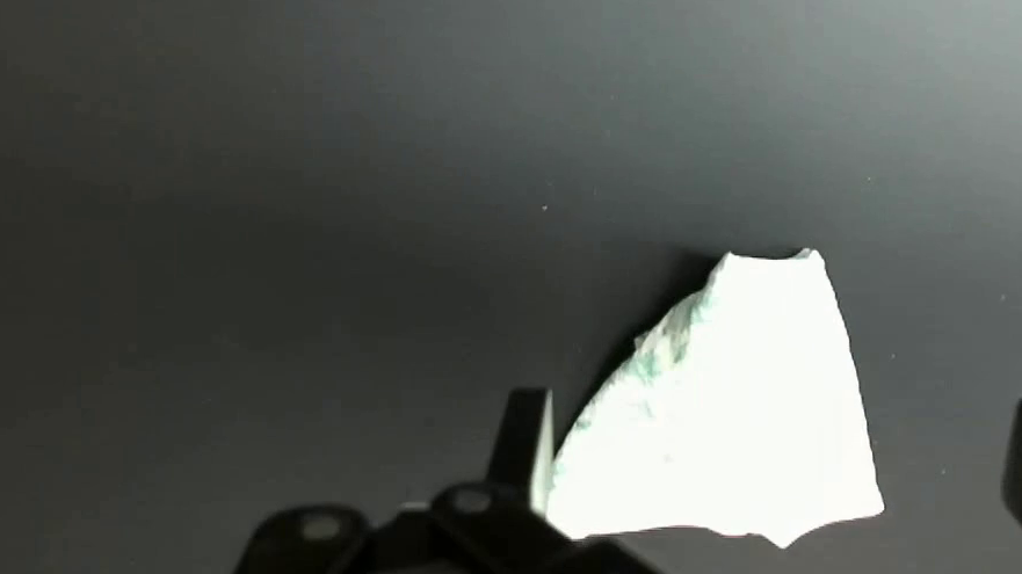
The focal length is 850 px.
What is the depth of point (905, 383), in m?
0.504
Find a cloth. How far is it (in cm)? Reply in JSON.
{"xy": [719, 444], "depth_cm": 49.1}
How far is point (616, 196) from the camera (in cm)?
45.6
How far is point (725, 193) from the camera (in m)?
0.458
